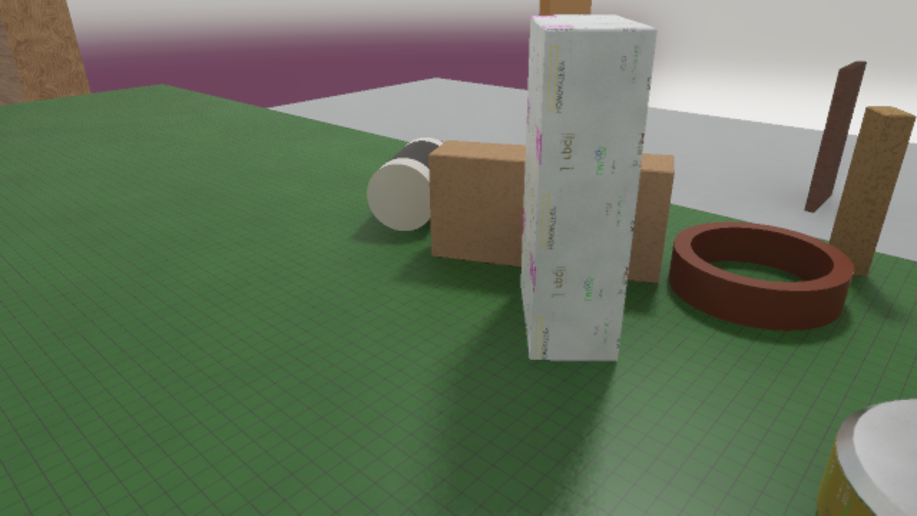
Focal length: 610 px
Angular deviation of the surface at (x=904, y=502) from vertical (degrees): 89°
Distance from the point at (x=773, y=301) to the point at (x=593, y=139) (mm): 145 millimetres
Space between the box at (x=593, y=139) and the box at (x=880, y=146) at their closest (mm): 158 millimetres
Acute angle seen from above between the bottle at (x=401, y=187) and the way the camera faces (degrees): 13°
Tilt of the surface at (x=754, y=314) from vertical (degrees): 0°
